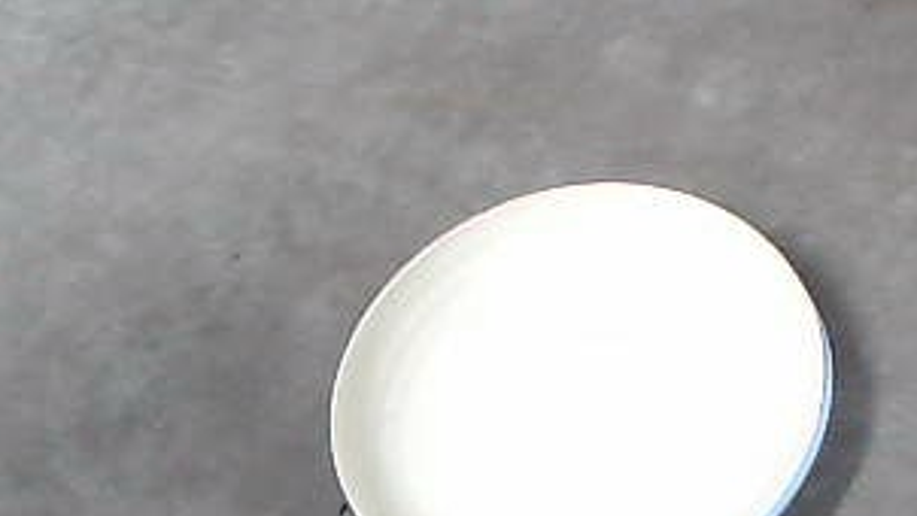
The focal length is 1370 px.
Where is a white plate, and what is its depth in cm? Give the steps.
Position in the image: (581, 399)
Endpoints: (355, 515), (803, 291)
Apparent size = sqrt((803 - 355)**2 + (515 - 291)**2) = 501 px
True size ~ 19.7 cm
Distance = focal length * true size / apparent size = 1370 * 19.7 / 501 = 53.9 cm
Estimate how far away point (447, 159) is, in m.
0.681
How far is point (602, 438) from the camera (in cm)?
54.4
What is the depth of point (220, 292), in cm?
67.4
